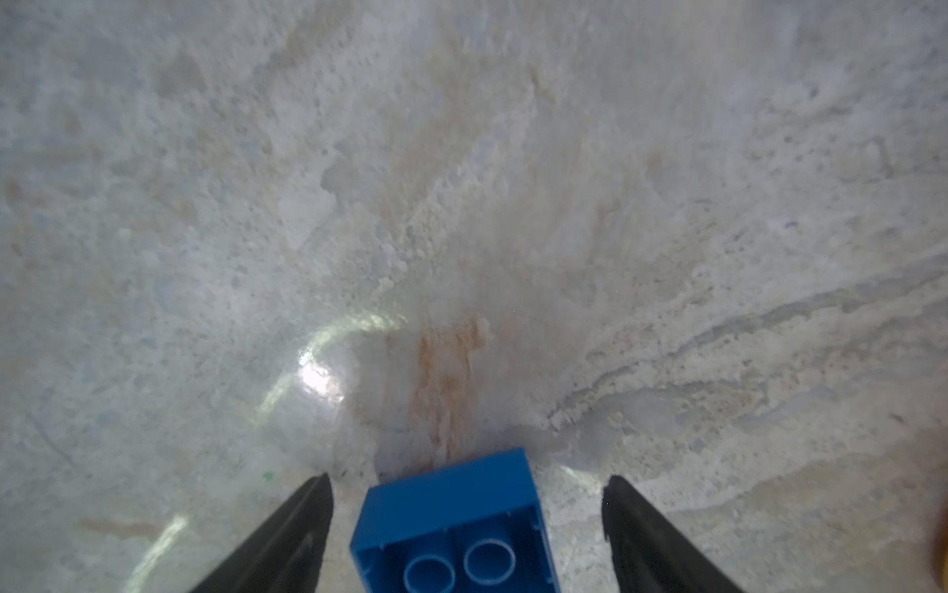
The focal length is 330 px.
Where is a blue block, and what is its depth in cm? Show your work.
Location: (432, 536)
Edges: (355, 563), (543, 519)
Size in pixels = √((543 - 355)² + (563 - 519)²) = 193 px
Real size ≈ 4.8 cm
Depth = focal length × real size / size in pixels = 330 × 4.8 / 193 = 8.2 cm
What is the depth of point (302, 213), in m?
0.087
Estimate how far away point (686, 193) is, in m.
0.088
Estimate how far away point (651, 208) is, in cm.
8.8
